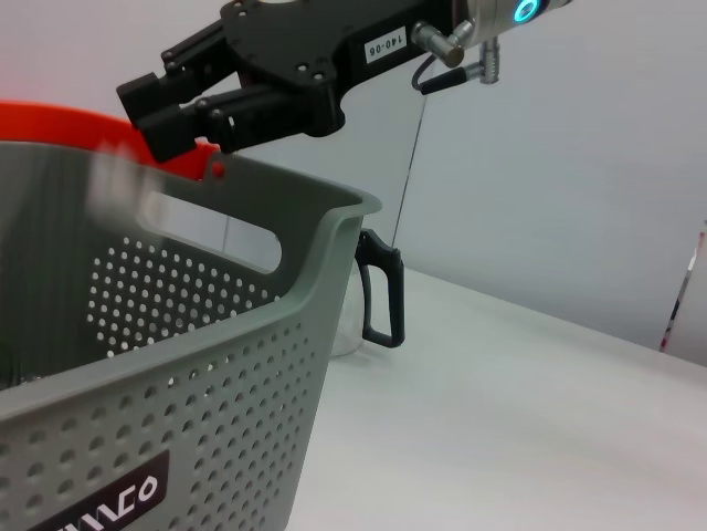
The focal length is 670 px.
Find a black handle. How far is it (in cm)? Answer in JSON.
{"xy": [373, 253], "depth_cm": 59.1}
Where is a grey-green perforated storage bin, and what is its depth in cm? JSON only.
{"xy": [180, 431], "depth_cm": 23.9}
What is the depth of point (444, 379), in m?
0.61
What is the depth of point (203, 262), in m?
0.42
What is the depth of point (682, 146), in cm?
81.6
